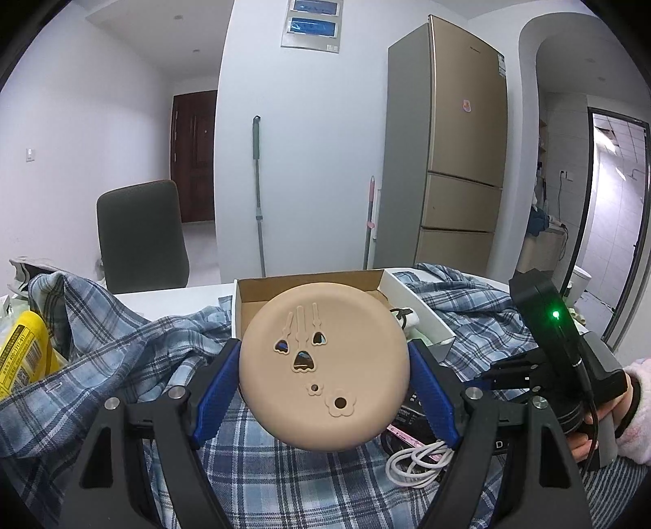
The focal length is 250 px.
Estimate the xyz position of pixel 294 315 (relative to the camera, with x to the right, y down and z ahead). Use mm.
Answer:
(-14, 18, 110)

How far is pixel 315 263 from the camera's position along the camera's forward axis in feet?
4.961

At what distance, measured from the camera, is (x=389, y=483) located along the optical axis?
0.453 feet

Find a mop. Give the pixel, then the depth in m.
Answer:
(258,195), 1.247 m

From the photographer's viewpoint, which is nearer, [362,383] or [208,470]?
[362,383]

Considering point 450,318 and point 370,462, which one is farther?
point 450,318

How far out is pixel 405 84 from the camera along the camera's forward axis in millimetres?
948

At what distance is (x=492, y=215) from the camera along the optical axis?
3.538 ft

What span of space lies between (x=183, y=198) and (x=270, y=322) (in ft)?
13.484

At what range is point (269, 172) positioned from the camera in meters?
1.224

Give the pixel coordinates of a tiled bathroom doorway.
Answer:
[615,212]

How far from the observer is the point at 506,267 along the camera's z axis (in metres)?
1.371

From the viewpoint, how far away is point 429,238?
1.047 m

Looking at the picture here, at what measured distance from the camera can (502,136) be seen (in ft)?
2.902

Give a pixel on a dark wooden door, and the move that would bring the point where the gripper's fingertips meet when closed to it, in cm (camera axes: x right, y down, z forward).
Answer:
(195, 156), offset (-196.2, -182.7, 299.2)

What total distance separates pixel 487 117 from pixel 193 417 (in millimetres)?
1371

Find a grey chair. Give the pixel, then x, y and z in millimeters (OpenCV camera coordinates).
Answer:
(139, 236), at (-699, -144, 742)

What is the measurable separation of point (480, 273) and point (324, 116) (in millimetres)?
1227

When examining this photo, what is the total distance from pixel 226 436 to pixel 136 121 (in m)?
3.173

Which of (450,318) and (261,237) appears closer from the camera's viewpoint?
(450,318)

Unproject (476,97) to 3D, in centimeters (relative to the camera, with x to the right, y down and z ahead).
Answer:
(69.8, -81.6, 77.4)

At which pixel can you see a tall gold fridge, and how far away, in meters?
(464, 149), 0.885 meters
